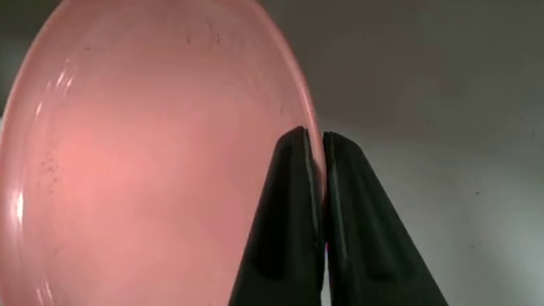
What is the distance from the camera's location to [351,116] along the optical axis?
26.0 centimetres

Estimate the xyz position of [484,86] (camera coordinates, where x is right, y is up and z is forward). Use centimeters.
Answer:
(12.4, 3.9, 25.4)

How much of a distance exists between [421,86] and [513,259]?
111mm

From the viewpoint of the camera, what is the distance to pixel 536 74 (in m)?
0.251

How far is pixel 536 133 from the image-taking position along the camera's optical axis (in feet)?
0.759

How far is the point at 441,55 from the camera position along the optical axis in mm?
271

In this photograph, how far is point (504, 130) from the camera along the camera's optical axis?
0.237m

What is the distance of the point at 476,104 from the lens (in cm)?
24.9

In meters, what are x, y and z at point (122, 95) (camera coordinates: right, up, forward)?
(-0.063, 0.024, 0.189)

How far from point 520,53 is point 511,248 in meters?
0.126

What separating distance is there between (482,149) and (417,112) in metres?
0.042

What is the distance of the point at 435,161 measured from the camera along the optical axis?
0.235 meters

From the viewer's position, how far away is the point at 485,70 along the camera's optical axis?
0.260 meters

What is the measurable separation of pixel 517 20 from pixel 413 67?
0.076 meters

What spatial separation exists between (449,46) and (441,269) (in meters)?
0.144

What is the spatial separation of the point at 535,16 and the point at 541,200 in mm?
130

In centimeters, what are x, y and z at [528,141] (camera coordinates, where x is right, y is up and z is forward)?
(13.7, 0.6, 23.0)

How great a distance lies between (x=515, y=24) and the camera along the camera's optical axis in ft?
0.896
